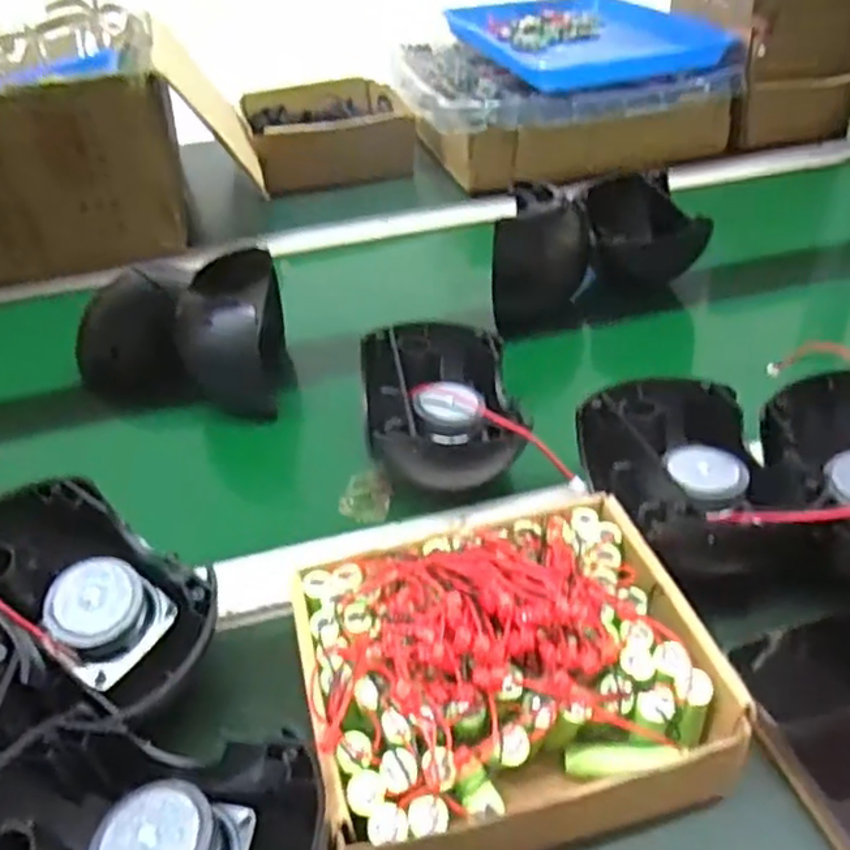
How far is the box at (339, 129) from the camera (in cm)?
96.8
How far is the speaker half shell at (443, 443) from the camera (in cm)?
49.0
